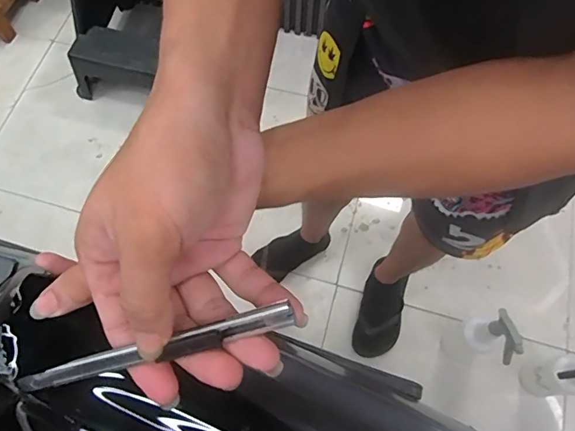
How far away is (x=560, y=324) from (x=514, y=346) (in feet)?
1.280

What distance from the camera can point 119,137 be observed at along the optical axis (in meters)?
1.499

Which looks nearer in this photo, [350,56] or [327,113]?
[327,113]

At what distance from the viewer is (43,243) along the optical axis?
1.299 m

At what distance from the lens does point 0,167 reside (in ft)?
4.691

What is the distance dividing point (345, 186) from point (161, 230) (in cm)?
14.4

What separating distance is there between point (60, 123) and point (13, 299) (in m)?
1.431

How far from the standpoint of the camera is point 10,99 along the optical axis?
155.5cm

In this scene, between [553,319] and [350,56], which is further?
[553,319]

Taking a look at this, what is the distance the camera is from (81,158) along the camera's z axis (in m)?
1.466

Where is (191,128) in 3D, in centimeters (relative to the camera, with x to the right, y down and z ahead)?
(-4.0, -3.6, 19.0)

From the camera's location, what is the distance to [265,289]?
0.228 metres

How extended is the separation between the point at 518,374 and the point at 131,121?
4.540 ft

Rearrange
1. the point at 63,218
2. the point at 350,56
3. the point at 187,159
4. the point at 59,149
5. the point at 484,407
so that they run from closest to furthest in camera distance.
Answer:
the point at 187,159 < the point at 350,56 < the point at 484,407 < the point at 63,218 < the point at 59,149

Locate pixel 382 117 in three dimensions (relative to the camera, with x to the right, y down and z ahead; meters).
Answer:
(0.059, -0.062, 0.294)

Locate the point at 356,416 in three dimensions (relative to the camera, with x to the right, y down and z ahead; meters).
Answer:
(0.056, 0.165, 0.383)

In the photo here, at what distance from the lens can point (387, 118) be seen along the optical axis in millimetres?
293

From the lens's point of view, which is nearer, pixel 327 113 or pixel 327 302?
pixel 327 113

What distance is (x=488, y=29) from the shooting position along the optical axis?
29.7cm

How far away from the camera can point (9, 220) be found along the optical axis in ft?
4.414

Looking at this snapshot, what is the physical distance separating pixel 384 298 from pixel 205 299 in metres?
1.091

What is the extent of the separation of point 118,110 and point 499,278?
4.239 ft

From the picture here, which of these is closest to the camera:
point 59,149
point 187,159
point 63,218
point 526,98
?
point 187,159
